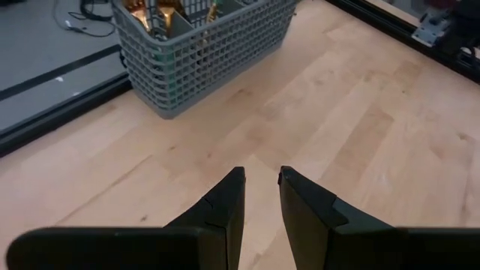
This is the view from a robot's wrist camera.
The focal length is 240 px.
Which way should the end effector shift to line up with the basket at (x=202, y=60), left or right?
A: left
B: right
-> A
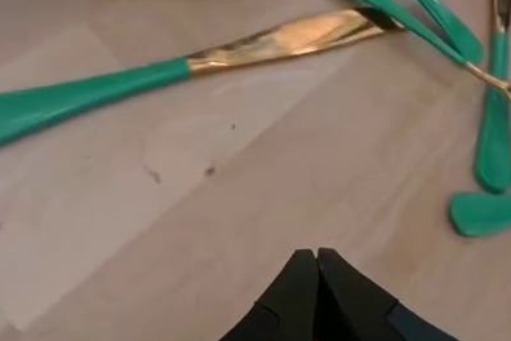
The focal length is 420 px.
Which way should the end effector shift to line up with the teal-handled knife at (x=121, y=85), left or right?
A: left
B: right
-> A
